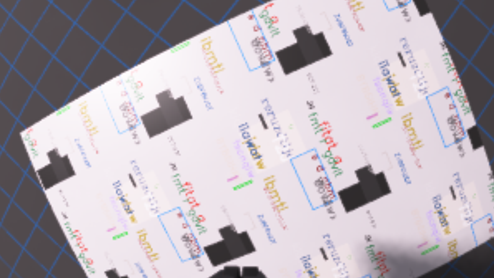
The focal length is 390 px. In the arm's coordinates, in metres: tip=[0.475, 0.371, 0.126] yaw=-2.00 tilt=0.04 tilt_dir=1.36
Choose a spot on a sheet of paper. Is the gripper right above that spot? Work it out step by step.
Sheet of paper: at (277, 154)
Going straight down, the gripper lands at: (259, 200)
Error right in the picture ≈ 0.010 m
Error up in the picture ≈ 0.030 m
Picture right, in the arm's axes = (cos(yaw), sin(yaw)) = (cos(-2.00), sin(-2.00)) = (-0.416, -0.909)
Picture up, in the arm's axes = (-sin(yaw), cos(yaw)) = (0.909, -0.416)
Move = error right · picture right + error up · picture up = 0.010 · (-0.416, -0.909) + 0.030 · (0.909, -0.416) = (0.023, -0.022) m
Goal = tip + move = (0.475, 0.371) + (0.023, -0.022) = (0.498, 0.349) m
Distance to move = √(0.023² + (-0.022)²) = 0.032 m
Lined up (within 0.02 m)? 0.032 ≥ 0.02, so no
